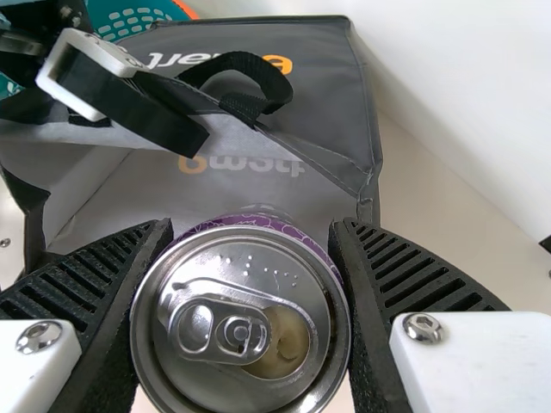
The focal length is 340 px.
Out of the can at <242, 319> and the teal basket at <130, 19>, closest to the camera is the can.
